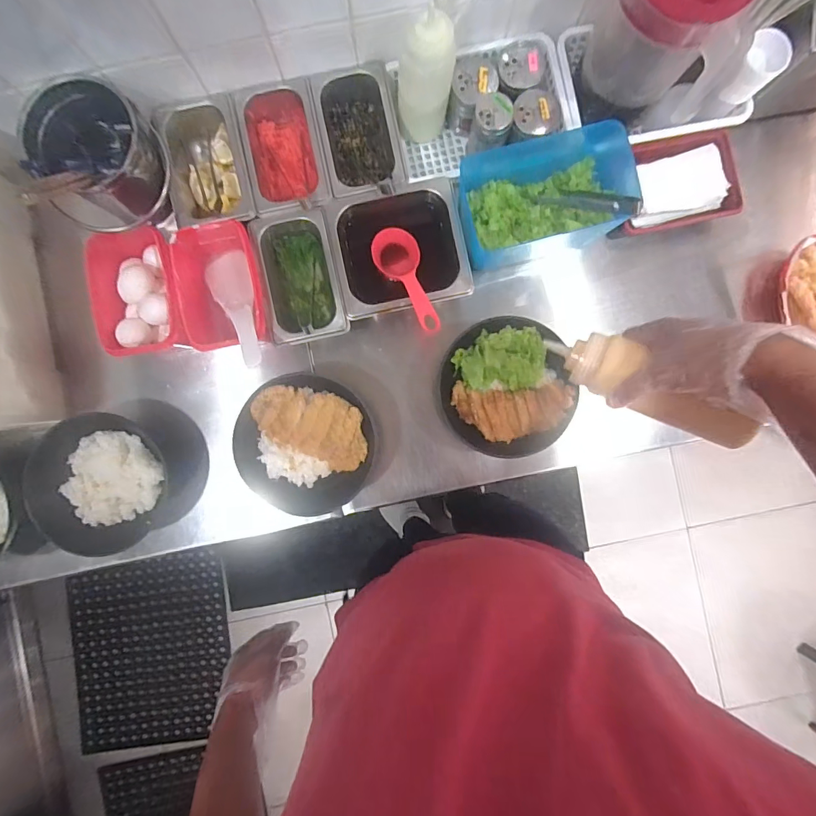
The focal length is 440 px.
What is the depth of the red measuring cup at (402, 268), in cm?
58.9
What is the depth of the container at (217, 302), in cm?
58.9
